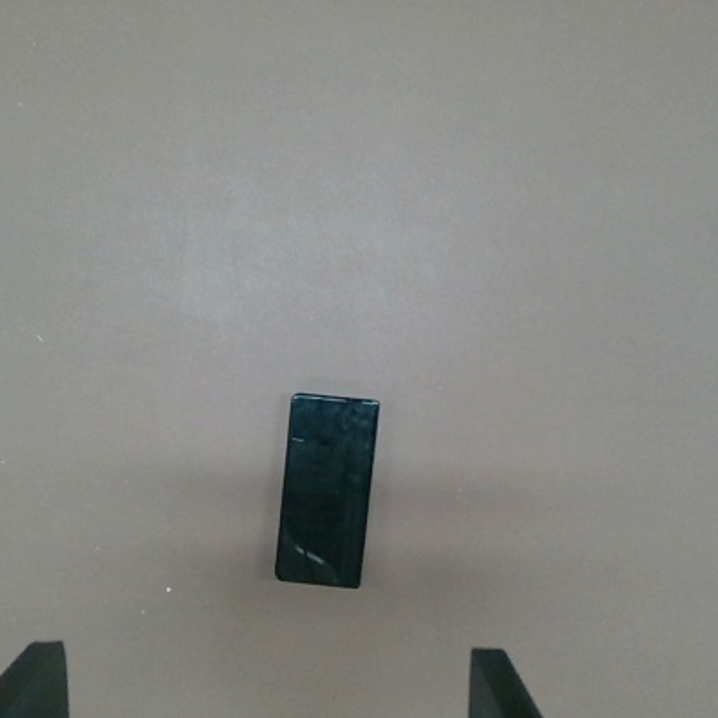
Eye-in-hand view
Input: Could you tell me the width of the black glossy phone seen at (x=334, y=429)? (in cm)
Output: 7 cm
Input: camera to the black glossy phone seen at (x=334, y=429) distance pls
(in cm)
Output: 55 cm
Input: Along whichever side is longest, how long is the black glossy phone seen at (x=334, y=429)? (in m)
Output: 0.16 m
